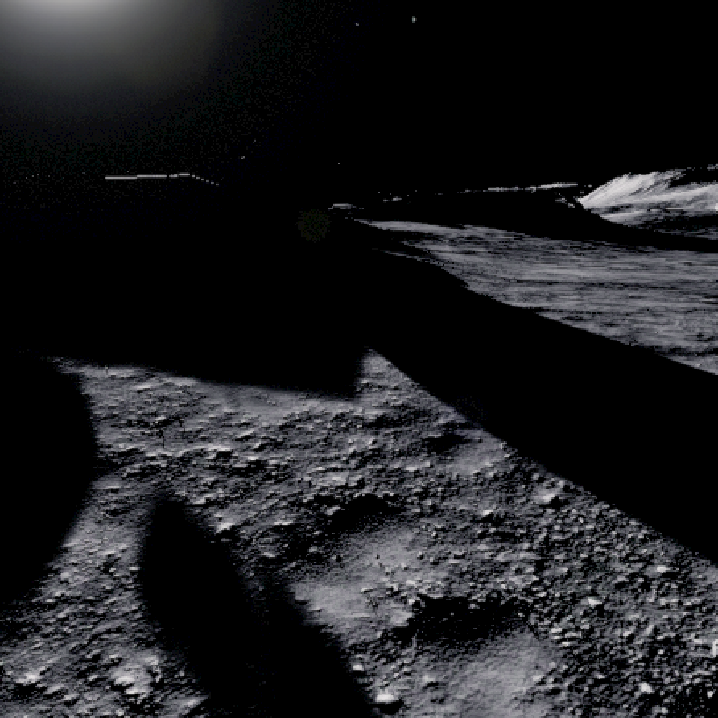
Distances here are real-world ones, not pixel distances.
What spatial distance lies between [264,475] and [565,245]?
26589 mm

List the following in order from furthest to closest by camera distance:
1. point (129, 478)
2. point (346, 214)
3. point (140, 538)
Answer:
point (346, 214) > point (129, 478) > point (140, 538)

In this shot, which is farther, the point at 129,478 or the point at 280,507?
the point at 129,478

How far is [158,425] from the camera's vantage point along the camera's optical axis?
4813 millimetres

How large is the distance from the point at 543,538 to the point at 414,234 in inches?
969

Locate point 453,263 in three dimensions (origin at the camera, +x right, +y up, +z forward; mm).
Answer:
(2985, 3078, 15995)

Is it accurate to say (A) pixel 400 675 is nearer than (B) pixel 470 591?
Yes

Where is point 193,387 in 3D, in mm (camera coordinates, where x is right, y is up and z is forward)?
(-1783, -278, 5713)

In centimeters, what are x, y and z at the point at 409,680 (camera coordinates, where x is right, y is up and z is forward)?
(24, -145, 251)

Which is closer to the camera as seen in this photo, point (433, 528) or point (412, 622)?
point (412, 622)

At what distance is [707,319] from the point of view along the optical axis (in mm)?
10626

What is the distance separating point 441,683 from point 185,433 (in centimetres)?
301

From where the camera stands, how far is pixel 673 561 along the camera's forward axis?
334 cm

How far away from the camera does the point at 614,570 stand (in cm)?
324

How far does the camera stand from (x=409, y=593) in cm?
301

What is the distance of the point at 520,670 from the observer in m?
2.57

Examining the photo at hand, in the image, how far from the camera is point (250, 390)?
5.69 metres

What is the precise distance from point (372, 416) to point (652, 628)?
289 centimetres

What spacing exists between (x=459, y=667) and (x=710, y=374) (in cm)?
643

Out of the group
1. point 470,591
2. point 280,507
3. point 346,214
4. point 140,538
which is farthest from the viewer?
point 346,214

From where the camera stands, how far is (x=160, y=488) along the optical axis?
3874mm

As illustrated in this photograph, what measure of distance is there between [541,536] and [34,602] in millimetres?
2956

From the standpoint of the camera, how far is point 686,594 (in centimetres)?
307
